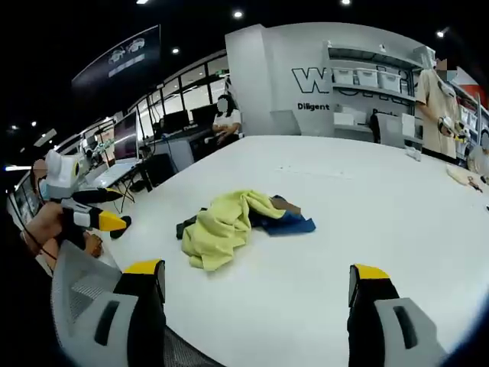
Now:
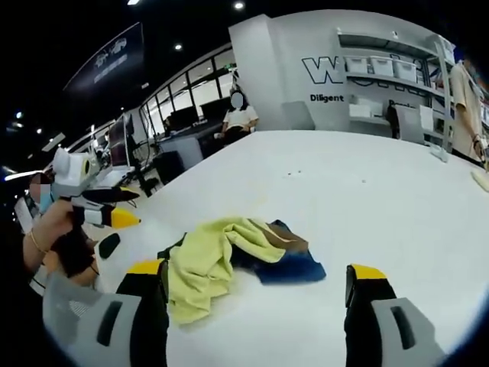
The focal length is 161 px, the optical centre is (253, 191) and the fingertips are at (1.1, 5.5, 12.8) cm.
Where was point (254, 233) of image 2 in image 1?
[262, 199]
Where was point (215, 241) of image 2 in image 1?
[235, 204]
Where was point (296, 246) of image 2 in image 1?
[292, 208]
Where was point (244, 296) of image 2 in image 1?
[257, 245]
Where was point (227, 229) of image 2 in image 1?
[243, 195]
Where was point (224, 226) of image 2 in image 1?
[240, 194]
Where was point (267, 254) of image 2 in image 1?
[273, 212]
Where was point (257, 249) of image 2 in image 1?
[266, 209]
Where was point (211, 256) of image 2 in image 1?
[235, 211]
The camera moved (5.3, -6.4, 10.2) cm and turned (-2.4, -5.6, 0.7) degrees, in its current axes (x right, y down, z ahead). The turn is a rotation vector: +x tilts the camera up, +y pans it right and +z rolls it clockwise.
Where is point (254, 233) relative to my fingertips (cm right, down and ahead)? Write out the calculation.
Same point in image 1: (262, 199)
Lens distortion: small
With the camera's turn undone = (262, 199) rotated by (2.4, 5.6, -0.7) degrees = (278, 192)
Parallax in y = 192 - 233 = -41 px
Pixels from centre = 192 - 191 = 1 px
Depth = (focal length × move down - pixels from centre × move ahead) / parallax = (161 × (-6.4) - 1 × 10.2) / (-41) = (-1030.4 - 10.2) / (-41) = -1040.6 / (-41) = 25.4 cm
Right of the camera = (x - centre x) × depth / focal length = (254 - 253) × 25.4 / 161 = 0.2 cm
Down from the camera = (y - centre y) × depth / focal length = (233 - 191) × 25.4 / 161 = 6.6 cm
Offset = (right, down, depth) - fingertips = (0.2, 6.6, 25.4) - (1.1, 5.5, 12.8) = (-0.9, 1.1, 12.6) cm
If I closed now, would that point be between the fingertips? no
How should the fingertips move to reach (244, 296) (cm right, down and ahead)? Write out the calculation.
Same point in image 1: (257, 245)
Lens distortion: too large to triangulate
Depth ≈ 20.3 cm
Right of the camera ≈ -1.3 cm
Down from the camera ≈ 15.5 cm
Offset = (right, down, depth) - fingertips = (-1.3, 15.5, 20.3) - (1.1, 5.5, 12.8) = (-2.4, 10.0, 7.5) cm
If I closed now, would that point be between the fingertips? no
